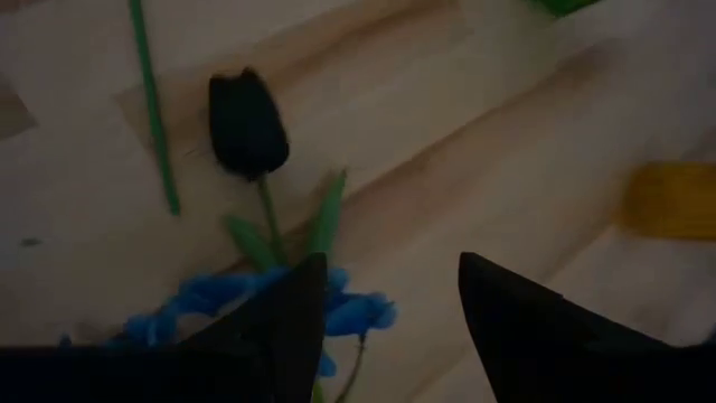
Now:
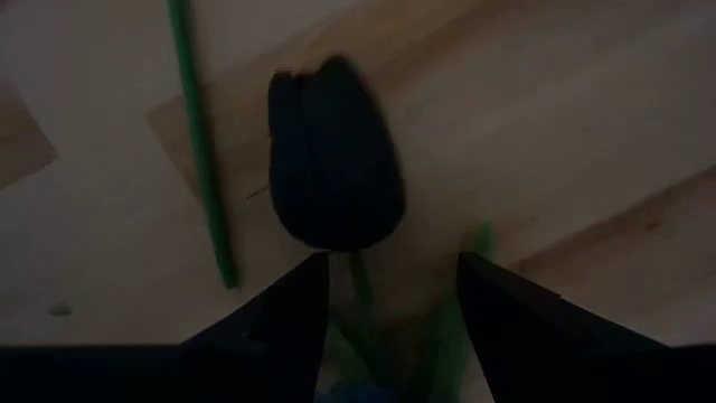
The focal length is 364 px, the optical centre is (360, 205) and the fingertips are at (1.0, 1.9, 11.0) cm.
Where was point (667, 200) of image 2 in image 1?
[432, 152]
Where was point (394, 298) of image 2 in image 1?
[284, 217]
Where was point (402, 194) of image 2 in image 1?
[287, 148]
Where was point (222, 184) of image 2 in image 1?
[167, 145]
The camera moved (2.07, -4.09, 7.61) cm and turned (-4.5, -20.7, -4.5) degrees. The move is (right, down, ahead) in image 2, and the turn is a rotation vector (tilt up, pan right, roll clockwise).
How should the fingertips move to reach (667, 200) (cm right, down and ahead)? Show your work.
Same point in image 1: (432, 152)
Lens distortion: small
With the camera's turn undone = (432, 152) rotated by (4.5, 20.7, 4.5) degrees = (595, 124)
Shift in y = 124 − 200 = -76 px
Pixels from centre = 124 − 205 = -81 px
Depth = (focal length × move down − pixels from centre × move ahead) ÷ shift = (364 × (-4.09) − (-81) × 7.61) ÷ (-76) = (-1488.76 − (-616.41)) ÷ (-76) = -872.35 ÷ (-76) = 11.5 cm
Right of the camera = (x − centre x) × depth ÷ focal length = (667 − 360) × 11.5 ÷ 364 = 9.7 cm
Down from the camera = (y − centre y) × depth ÷ focal length = (200 − 205) × 11.5 ÷ 364 = -0.2 cm
Offset = (right, down, depth) − fingertips = (9.7, -0.2, 11.5) − (1.0, 1.9, 11.0) = (8.7, -2.1, 0.5) cm
Between the fingers? no
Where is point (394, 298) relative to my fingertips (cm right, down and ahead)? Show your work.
Same point in image 1: (284, 217)
Lens distortion: small
With the camera's turn undone = (284, 217) rotated by (4.5, 20.7, 4.5) degrees = (417, 187)
Shift in y = 187 − 298 = -111 px
Pixels from centre = 187 − 205 = -18 px
Depth = (focal length × move down − pixels from centre × move ahead) ÷ shift = (364 × (-4.09) − (-18) × 7.61) ÷ (-111) = (-1488.76 − (-136.98)) ÷ (-111) = -1351.78 ÷ (-111) = 12.2 cm
Right of the camera = (x − centre x) × depth ÷ focal length = (394 − 360) × 12.2 ÷ 364 = 1.1 cm
Down from the camera = (y − centre y) × depth ÷ focal length = (298 − 205) × 12.2 ÷ 364 = 3.1 cm
Offset = (right, down, depth) − fingertips = (1.1, 3.1, 12.2) − (1.0, 1.9, 11.0) = (0.1, 1.2, 1.2) cm
Between the fingers? maybe
